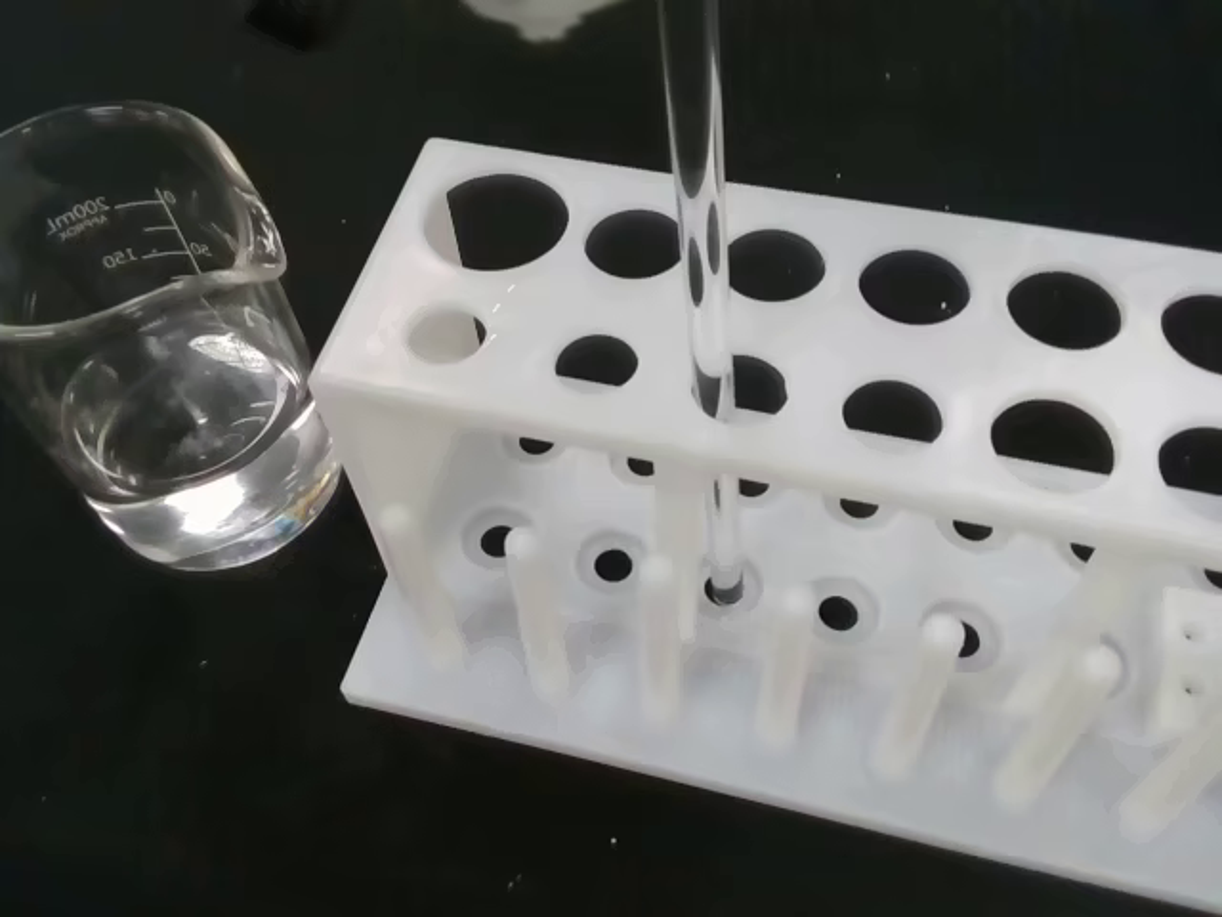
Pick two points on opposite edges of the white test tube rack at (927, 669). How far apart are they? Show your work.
Physical size ≈ 13.1 cm
Edge pixels: (744, 794), (832, 199)
Size in the image = √((832 - 744)² + (794 - 199)²) = 601 px
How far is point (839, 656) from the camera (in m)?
0.276
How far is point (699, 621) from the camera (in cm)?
28.3
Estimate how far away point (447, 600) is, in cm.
26.0
